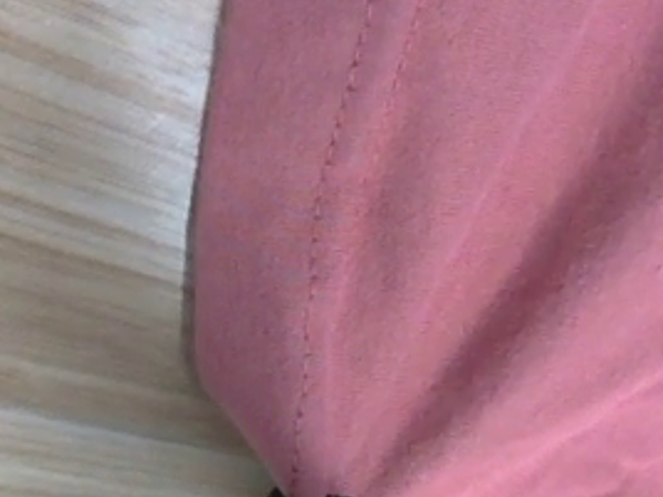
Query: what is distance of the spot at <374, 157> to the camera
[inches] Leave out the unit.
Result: 5
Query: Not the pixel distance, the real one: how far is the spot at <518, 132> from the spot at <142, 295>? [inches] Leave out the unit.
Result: 2
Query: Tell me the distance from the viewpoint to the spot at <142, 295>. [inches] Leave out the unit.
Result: 5
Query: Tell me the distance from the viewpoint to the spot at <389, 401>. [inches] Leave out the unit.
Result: 6
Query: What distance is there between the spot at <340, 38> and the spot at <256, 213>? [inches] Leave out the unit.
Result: 1
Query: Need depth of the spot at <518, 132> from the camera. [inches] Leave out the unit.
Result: 5
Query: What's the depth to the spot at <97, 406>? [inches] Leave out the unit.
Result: 5
